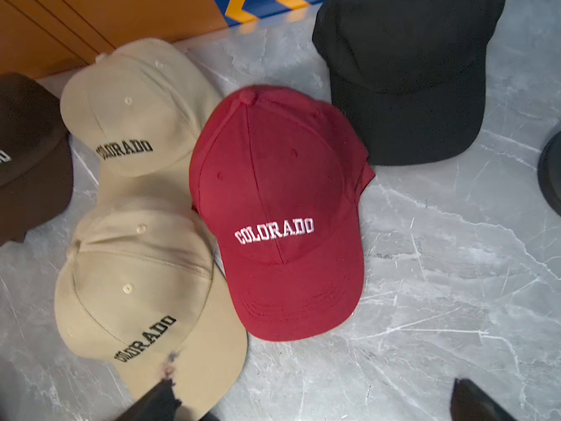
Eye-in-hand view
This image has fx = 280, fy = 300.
To carry something from the red cap seen at (281, 173) over to the beige cap seen at (144, 308), which direction in the camera image does the arm travel, right or left? Return JSON.
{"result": "left"}
If a robot asked for the item further right, in the camera's view, chose wrongly, which did it take, the beige cap seen at (144, 308) or the red cap seen at (281, 173)? Return JSON.
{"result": "the beige cap"}
